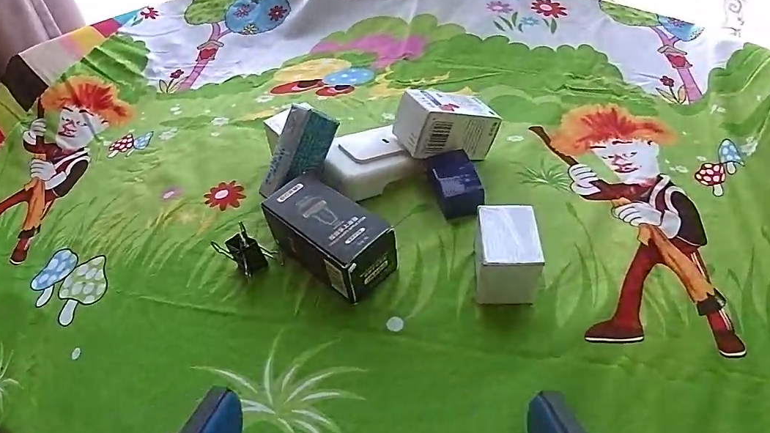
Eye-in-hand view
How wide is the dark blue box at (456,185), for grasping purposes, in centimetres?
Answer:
Approx. 3.3 cm.
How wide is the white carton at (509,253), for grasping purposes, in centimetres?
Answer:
Approx. 3.7 cm.
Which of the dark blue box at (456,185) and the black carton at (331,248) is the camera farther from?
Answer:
The dark blue box.
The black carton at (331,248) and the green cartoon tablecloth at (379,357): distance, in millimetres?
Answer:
Approx. 67 mm.
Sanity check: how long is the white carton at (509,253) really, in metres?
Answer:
Approx. 0.059 m.
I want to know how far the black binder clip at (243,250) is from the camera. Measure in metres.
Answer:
Approx. 0.282 m.
